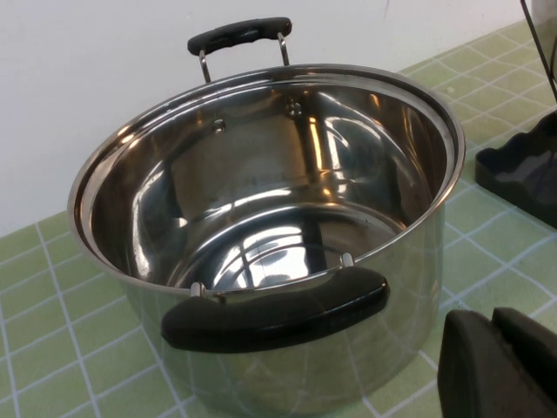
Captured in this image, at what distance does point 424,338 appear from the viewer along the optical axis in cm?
34.7

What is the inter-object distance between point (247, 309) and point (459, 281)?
238mm

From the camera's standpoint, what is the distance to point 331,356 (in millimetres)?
285

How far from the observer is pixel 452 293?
37.9 centimetres

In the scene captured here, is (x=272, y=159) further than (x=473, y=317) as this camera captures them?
Yes

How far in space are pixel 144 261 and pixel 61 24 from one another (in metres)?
0.223

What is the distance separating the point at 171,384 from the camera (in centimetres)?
36.0

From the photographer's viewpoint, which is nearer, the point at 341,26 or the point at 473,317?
the point at 473,317

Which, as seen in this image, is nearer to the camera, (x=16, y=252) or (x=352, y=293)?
(x=352, y=293)

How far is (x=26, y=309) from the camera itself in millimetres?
450

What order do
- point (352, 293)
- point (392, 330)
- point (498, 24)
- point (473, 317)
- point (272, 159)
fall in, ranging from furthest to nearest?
point (498, 24)
point (272, 159)
point (392, 330)
point (352, 293)
point (473, 317)

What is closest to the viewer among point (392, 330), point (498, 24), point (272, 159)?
point (392, 330)

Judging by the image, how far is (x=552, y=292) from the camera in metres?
0.362

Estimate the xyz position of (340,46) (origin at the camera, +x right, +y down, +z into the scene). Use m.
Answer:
(0.072, -0.187, 0.583)

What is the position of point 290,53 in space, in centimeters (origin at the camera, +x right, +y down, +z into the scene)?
(1.6, -17.3, 56.0)

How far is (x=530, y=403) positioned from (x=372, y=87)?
32.2 cm

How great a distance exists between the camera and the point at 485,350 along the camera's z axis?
91 millimetres

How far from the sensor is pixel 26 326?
0.434 meters

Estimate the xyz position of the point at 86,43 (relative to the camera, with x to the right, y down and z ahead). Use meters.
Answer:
(-0.164, -0.151, 0.462)

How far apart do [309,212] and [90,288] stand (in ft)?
0.653

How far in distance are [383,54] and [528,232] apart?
0.971 ft

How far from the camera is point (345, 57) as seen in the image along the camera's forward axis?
0.594 metres

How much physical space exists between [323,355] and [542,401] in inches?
8.29
